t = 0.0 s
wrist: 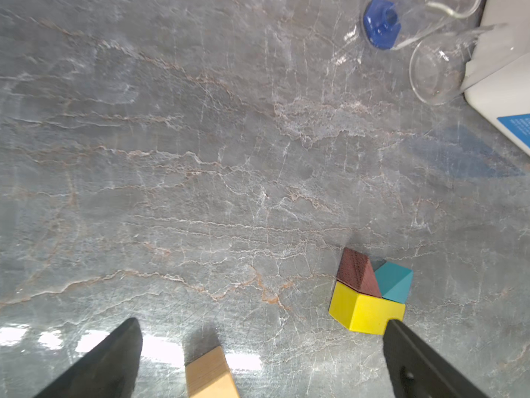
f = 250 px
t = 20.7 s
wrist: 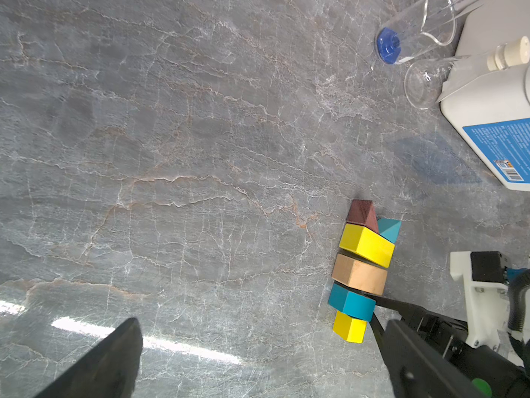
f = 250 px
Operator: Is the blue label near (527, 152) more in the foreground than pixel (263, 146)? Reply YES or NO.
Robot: NO.
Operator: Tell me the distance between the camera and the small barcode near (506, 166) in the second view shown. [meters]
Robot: ~0.437 meters.
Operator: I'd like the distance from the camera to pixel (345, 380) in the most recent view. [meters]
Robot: ~0.329 meters.
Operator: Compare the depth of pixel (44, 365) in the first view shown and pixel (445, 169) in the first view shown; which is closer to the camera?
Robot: Pixel (44, 365) in the first view shown.
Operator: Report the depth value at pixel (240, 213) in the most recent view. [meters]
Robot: ~0.250 meters.
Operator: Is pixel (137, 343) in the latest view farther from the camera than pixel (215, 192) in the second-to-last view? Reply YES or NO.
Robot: NO.
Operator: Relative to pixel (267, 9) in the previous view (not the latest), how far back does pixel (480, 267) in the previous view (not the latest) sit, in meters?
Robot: ~0.141 meters.
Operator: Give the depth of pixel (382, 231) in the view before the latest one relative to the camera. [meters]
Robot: ~0.257 meters.
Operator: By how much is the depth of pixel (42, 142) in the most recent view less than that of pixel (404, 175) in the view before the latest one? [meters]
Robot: 0.088 meters.
